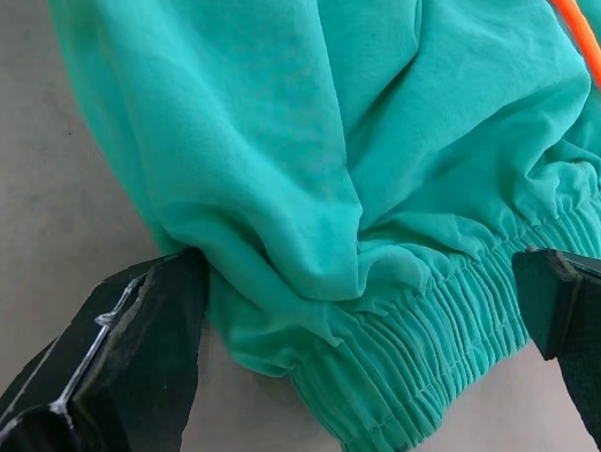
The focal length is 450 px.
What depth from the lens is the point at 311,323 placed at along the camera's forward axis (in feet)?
0.297

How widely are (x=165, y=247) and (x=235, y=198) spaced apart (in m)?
0.019

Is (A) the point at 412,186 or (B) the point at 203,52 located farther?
(A) the point at 412,186

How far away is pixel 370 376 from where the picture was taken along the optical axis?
0.095 meters

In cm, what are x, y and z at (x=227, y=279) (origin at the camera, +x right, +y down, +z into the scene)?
(-1.4, 1.1, 9.1)

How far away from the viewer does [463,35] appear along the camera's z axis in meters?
0.111

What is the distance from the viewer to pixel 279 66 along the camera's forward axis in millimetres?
89

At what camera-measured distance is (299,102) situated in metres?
0.090

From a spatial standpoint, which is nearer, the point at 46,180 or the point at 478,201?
the point at 46,180

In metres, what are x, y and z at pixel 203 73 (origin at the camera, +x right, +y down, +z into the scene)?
(-0.018, -0.029, 0.085)

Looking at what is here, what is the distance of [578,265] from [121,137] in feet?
0.285

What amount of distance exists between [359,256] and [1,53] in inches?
3.15

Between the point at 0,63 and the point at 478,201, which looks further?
the point at 478,201

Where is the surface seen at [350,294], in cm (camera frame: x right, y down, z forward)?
(1.0, 1.4, 9.0)

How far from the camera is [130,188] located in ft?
0.291

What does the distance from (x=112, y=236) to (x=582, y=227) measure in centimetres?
12.0

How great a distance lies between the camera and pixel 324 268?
0.088m

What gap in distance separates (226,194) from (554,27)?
0.110m

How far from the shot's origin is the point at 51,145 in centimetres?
9.0

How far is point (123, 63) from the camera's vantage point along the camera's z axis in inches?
3.14
